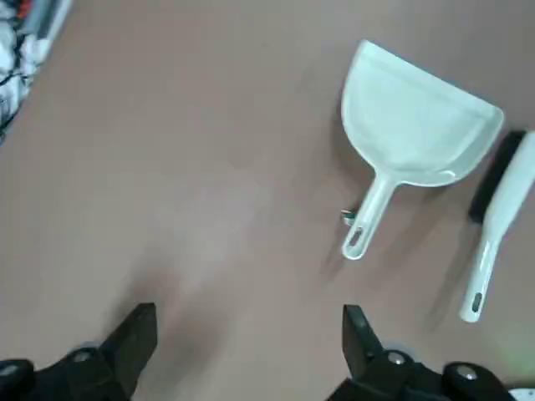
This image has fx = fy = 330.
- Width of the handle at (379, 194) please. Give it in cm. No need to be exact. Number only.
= 3
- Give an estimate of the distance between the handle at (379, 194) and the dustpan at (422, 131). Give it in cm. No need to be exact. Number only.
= 13
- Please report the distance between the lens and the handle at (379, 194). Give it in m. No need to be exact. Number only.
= 0.46
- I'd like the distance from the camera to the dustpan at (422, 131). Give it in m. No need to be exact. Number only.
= 0.49
